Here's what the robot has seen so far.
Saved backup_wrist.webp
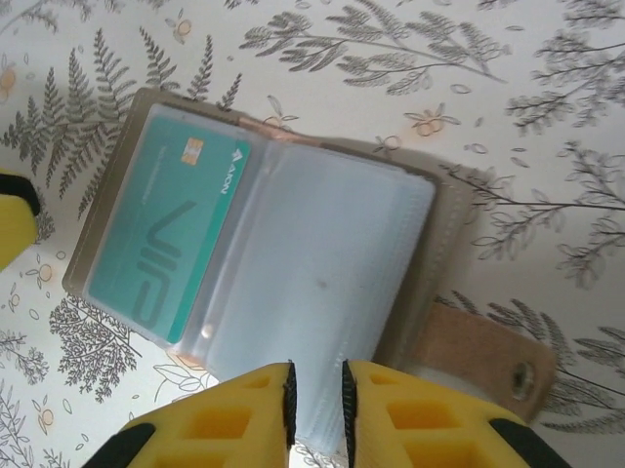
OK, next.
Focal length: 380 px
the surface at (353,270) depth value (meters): 0.134
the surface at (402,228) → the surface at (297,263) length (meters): 0.040
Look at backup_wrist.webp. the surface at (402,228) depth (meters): 0.128
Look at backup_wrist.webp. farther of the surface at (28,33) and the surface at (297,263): surface at (28,33)
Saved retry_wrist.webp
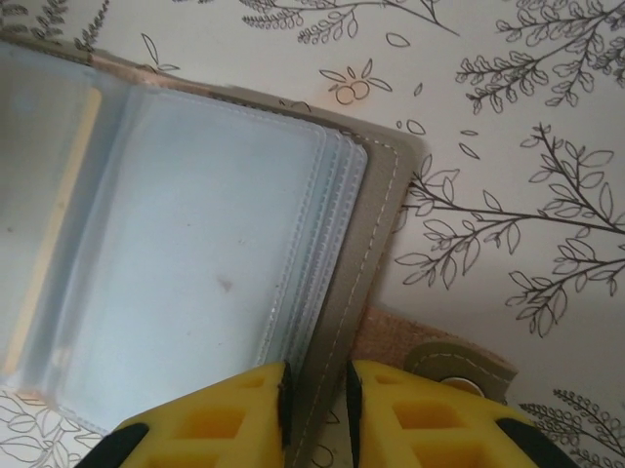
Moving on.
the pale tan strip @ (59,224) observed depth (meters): 0.106
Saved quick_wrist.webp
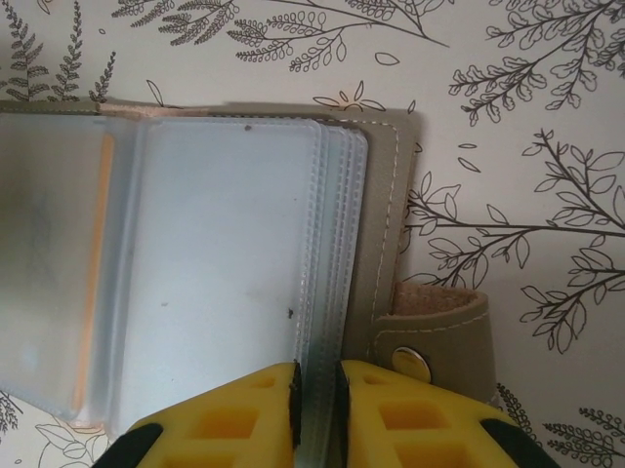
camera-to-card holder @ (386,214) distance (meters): 0.092
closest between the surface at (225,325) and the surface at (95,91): surface at (225,325)
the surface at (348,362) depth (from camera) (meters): 0.087
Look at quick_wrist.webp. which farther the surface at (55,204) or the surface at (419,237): surface at (55,204)
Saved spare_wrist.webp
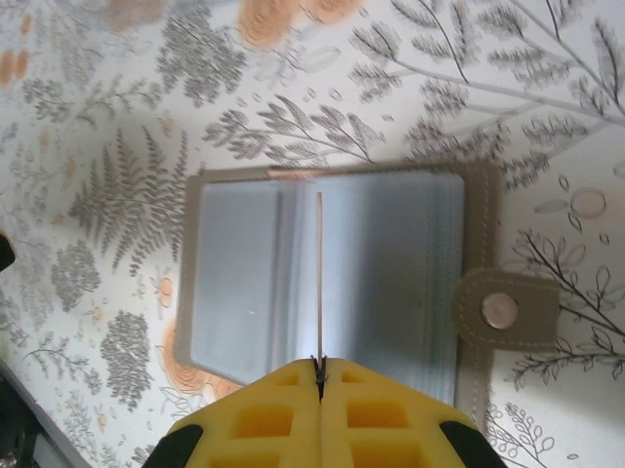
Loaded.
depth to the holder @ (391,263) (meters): 0.149
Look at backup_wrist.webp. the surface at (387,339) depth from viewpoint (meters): 0.128
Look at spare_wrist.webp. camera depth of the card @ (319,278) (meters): 0.163
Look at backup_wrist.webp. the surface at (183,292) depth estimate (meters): 0.153
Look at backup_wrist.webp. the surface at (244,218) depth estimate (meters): 0.150
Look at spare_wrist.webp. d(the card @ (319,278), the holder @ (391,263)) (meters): 0.032
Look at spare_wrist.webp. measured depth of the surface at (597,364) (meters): 0.114
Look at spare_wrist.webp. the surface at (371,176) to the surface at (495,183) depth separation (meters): 0.023
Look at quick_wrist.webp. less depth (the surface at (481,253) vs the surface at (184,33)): surface at (481,253)
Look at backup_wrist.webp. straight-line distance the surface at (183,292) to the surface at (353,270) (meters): 0.070
